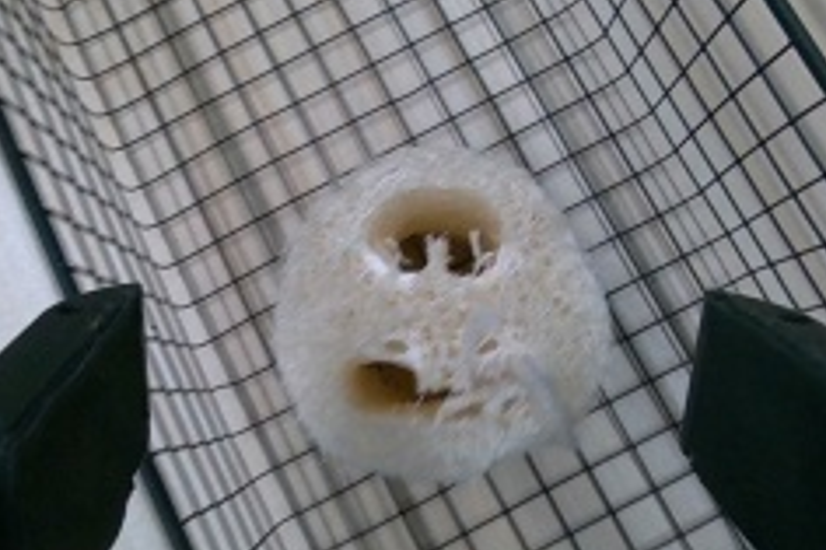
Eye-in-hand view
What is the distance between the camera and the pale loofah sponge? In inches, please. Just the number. 5
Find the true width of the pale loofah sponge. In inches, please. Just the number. 2
